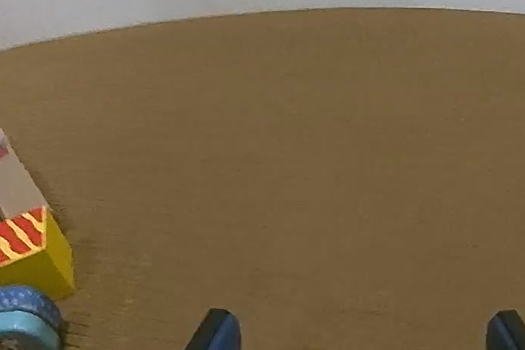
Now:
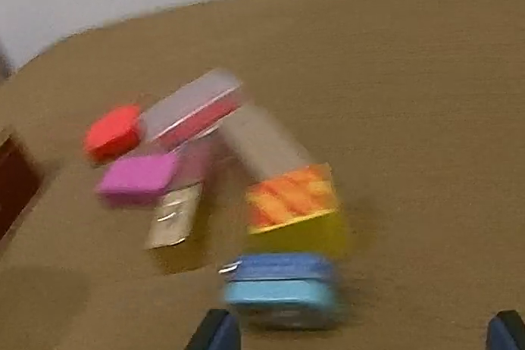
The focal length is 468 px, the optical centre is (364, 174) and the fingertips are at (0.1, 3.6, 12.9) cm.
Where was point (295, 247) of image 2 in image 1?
[16, 281]
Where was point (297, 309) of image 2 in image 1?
[18, 338]
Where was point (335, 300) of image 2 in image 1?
[44, 329]
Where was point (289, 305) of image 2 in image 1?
[10, 335]
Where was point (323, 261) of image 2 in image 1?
[36, 293]
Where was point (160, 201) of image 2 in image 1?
out of view
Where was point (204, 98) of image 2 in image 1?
out of view
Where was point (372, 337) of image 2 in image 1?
out of view
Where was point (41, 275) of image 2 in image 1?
out of view
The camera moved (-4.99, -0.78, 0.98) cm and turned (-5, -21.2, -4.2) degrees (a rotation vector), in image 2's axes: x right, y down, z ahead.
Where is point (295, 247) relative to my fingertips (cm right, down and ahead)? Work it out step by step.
Match in image 1: (16, 281)
Lens distortion: too large to triangulate
Depth ~ 18.1 cm
Right of the camera = (x - centre x) * depth / focal length = (295 - 364) * 18.1 / 468 = -2.7 cm
Down from the camera = (y - centre y) * depth / focal length = (247 - 174) * 18.1 / 468 = 2.8 cm
Offset = (right, down, depth) - fingertips = (-2.7, 2.8, 18.1) - (0.1, 3.6, 12.9) = (-2.8, -0.8, 5.2) cm
Is that point where the fingertips would close? no
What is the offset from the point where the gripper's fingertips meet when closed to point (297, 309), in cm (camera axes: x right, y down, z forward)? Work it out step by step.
Match in image 1: (18, 338)
Lens distortion: too large to triangulate
Depth ~ 15.4 cm
Right of the camera ~ -2.3 cm
Down from the camera ~ 4.6 cm
Offset = (right, down, depth) - fingertips = (-2.3, 4.6, 15.4) - (0.1, 3.6, 12.9) = (-2.4, 1.0, 2.5) cm
Is that point where the fingertips would close? no
